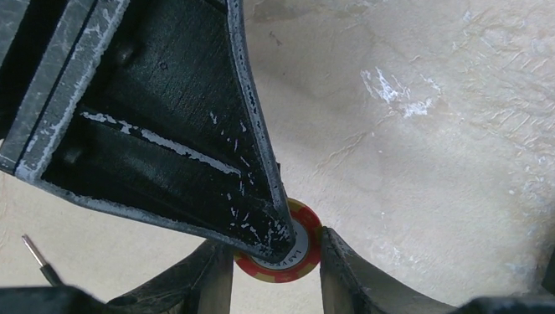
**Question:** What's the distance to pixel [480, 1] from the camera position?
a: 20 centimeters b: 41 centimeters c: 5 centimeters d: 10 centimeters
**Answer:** a

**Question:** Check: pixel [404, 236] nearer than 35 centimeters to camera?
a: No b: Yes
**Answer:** b

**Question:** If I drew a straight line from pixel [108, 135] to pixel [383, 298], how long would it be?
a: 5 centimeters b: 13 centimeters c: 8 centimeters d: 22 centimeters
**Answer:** c

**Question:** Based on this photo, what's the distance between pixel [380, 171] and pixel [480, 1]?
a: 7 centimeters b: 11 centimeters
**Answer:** b

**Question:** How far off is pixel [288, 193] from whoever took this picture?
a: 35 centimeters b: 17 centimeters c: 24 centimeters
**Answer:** c

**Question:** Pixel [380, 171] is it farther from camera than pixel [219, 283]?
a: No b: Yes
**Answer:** b

